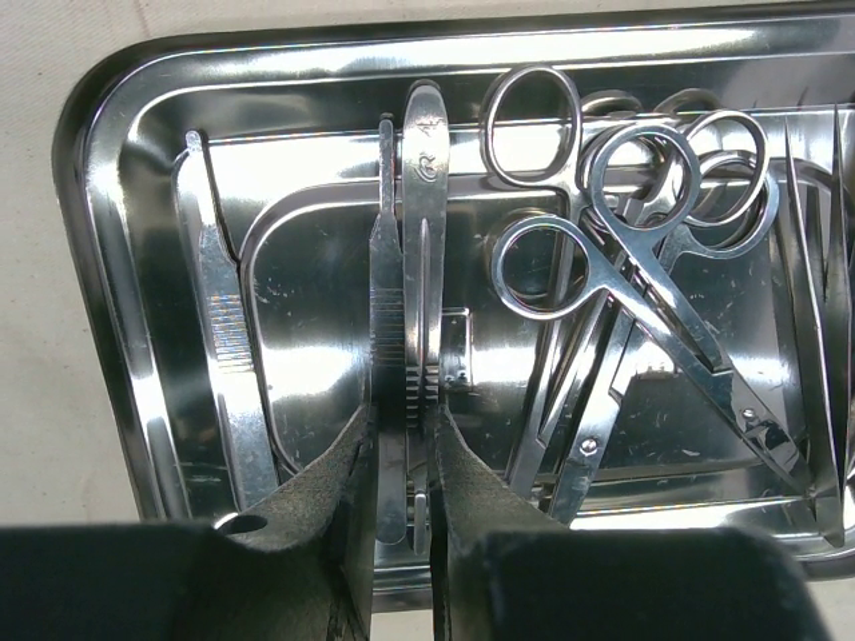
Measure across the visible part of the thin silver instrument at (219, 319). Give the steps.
Real size ≈ 1.2 cm
Edges: (201, 323), (243, 315)
Apparent size = sqrt((243 - 201)^2 + (323 - 315)^2) = 43 px
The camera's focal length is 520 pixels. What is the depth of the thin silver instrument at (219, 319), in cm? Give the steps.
Distance = focal length * real size / apparent size = 520 * 1.2 / 43 = 14.5 cm
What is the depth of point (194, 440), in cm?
15.4
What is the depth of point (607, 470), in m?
0.162
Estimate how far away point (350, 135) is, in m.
0.132
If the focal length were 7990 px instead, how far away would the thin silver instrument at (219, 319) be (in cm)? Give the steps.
Distance = focal length * real size / apparent size = 7990 * 1.2 / 43 = 223.0 cm
